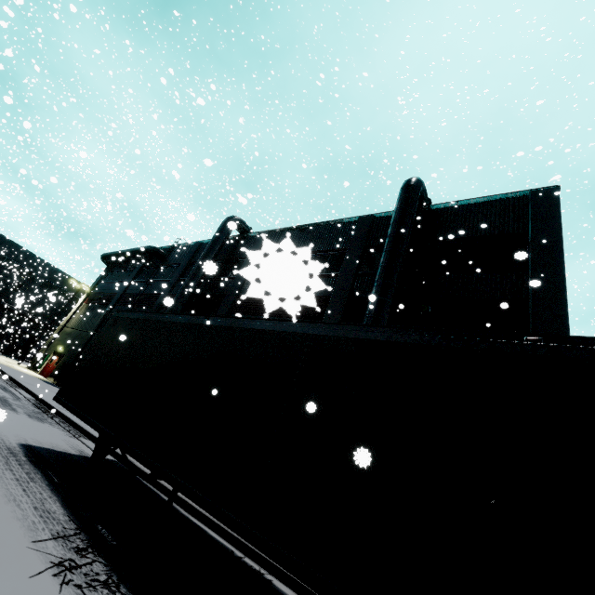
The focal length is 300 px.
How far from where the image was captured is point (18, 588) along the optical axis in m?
3.12

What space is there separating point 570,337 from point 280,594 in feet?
19.7

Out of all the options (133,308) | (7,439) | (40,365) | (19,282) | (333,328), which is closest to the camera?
(333,328)

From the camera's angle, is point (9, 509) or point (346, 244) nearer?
point (9, 509)

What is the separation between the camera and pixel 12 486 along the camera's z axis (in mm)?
5234

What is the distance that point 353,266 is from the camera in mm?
15562

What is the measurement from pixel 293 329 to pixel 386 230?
1306cm

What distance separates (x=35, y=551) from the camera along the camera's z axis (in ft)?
12.4

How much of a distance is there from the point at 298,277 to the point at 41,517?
6.62 m

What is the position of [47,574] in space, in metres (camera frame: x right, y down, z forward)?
(-2.93, 3.24, 3.49)

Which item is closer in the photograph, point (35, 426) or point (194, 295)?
point (35, 426)

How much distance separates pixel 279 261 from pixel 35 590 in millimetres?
4894

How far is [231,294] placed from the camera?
19609 millimetres

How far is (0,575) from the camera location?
10.5 feet

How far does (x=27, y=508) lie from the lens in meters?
4.74

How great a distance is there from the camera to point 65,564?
12.4 ft

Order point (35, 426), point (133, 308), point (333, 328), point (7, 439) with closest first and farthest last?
1. point (333, 328)
2. point (7, 439)
3. point (35, 426)
4. point (133, 308)

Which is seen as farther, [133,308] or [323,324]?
[133,308]

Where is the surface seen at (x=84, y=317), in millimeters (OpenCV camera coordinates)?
(-21874, 2049, 30500)

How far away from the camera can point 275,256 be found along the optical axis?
0.67 m

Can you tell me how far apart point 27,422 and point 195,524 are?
25.1 ft

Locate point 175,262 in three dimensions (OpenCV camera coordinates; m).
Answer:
(-11.17, -3.18, 27.17)

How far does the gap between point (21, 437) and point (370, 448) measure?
10.0m
